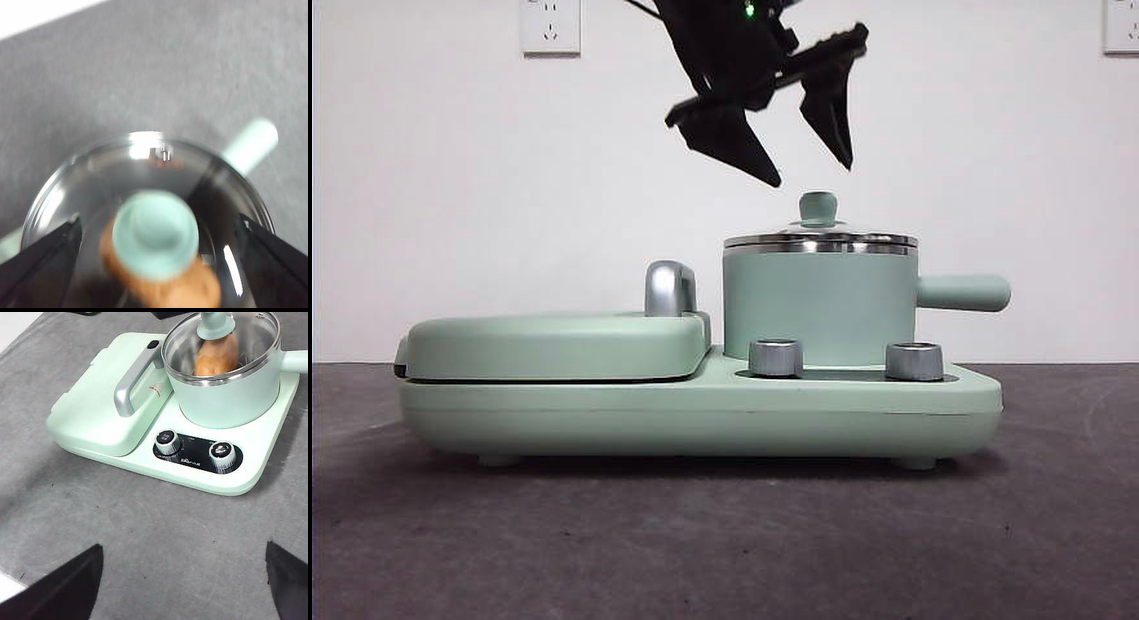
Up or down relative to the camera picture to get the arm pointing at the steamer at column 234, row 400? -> Up.
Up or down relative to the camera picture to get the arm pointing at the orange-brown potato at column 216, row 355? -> Up.
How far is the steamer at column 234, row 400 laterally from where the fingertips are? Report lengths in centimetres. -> 6 centimeters right.
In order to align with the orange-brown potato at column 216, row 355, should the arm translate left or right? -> Right.
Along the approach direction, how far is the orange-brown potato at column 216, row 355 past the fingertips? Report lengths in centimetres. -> 34 centimeters.
